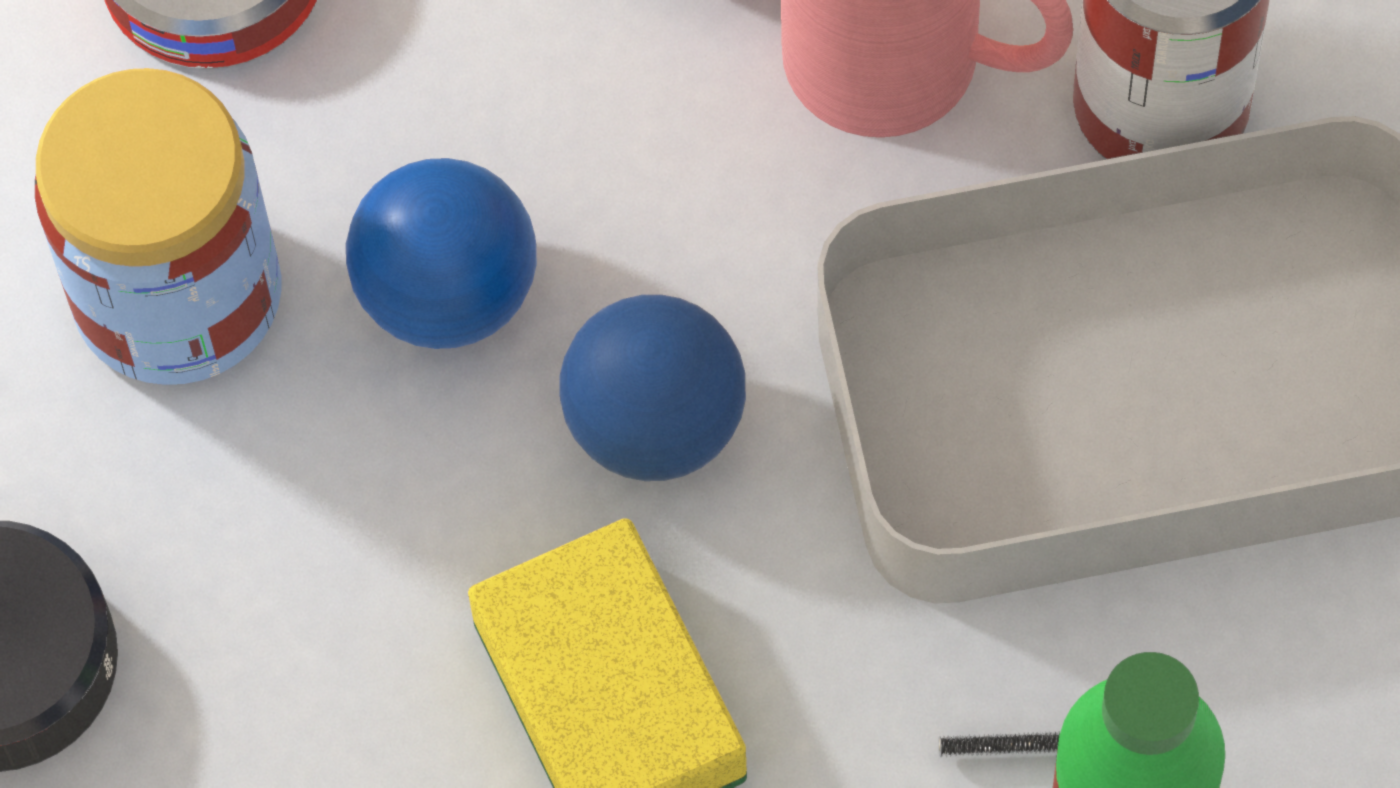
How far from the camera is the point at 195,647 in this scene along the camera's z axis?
1726 mm

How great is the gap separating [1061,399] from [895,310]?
0.07 m

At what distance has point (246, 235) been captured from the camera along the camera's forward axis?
169.8 cm

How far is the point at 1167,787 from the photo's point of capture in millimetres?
1552

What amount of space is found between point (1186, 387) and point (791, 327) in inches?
5.72

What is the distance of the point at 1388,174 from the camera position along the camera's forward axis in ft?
5.81

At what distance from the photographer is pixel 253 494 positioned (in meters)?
1.75

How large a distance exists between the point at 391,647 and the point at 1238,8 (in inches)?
14.74

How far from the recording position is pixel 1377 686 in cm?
170.9

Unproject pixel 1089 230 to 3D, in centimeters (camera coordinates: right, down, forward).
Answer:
(14.3, -6.0, 178.0)

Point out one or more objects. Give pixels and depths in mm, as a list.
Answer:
- bolt (998, 744): 1692 mm
- jar (157, 226): 1668 mm

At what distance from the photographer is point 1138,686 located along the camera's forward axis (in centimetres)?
153.0

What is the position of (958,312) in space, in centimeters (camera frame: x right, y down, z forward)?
(9.4, -3.0, 176.8)

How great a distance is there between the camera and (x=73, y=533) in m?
1.75

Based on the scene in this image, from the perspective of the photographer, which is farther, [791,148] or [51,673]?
[791,148]
